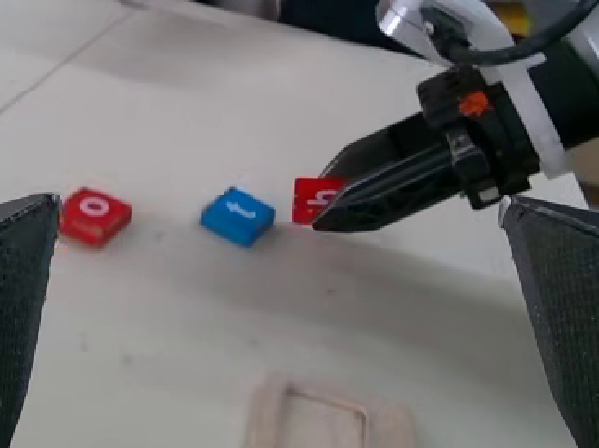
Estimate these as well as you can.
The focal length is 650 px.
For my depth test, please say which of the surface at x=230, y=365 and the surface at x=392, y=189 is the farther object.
Probably the surface at x=392, y=189.
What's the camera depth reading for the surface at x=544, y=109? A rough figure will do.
The depth is 278 mm.
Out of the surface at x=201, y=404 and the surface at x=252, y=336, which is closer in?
The surface at x=201, y=404 is closer.
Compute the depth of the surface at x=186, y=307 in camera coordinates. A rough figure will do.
About 282 mm.
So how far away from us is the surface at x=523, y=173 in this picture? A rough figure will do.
Its depth is about 291 mm.
